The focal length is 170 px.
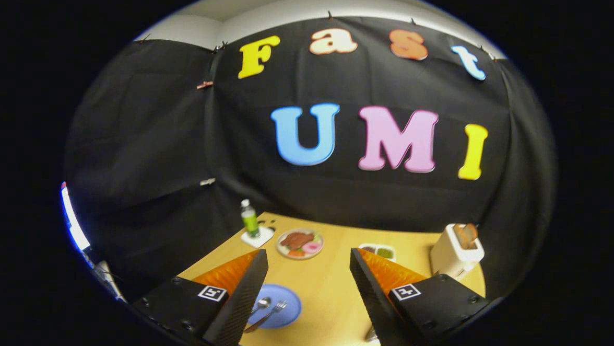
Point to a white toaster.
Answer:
(454, 251)

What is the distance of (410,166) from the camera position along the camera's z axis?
0.663 metres

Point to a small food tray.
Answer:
(378, 251)

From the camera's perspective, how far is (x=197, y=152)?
89.1cm

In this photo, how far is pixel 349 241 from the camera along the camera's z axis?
26.80 inches

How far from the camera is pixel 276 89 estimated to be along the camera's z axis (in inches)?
30.12

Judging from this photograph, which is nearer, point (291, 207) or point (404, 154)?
point (404, 154)

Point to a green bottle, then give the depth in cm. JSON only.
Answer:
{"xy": [249, 219], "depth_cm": 68.5}

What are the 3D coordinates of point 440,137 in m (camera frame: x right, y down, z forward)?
(0.590, -0.195, 0.574)

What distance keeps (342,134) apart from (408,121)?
0.306 meters

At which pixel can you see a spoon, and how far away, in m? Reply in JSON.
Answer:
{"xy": [262, 304], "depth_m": 0.341}

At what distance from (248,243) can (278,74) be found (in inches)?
37.68

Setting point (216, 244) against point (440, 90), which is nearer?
point (440, 90)

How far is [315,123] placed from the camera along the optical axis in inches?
29.93

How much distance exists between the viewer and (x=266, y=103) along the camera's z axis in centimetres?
80.7

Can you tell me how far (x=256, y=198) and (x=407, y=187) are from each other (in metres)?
0.853

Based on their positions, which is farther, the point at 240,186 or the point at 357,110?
the point at 240,186

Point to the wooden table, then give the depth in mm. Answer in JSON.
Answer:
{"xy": [329, 290], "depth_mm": 410}

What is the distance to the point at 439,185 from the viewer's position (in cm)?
62.6

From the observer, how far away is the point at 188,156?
84.0cm

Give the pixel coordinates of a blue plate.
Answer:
[282,312]

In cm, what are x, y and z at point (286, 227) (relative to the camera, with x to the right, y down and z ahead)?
(-10.9, 32.4, 84.4)

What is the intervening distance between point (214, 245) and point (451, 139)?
1.566 metres
